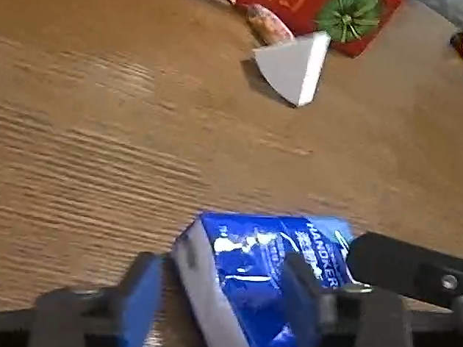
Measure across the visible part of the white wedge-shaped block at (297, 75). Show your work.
True span ~ 4.0 cm
Edge pixels: (289, 40), (305, 104)
Span in pixels = sqrt((305 - 289)**2 + (104 - 40)**2) = 66 px
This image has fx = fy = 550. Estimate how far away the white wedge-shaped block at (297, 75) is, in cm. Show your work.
Depth = focal length * true span / span in pixels = 550 * 4.0 / 66 = 33.3 cm
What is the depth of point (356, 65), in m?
0.453
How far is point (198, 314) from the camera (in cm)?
16.2
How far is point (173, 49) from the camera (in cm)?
30.6
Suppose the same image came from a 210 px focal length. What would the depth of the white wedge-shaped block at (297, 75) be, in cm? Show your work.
Depth = focal length * true span / span in pixels = 210 * 4.0 / 66 = 12.7 cm
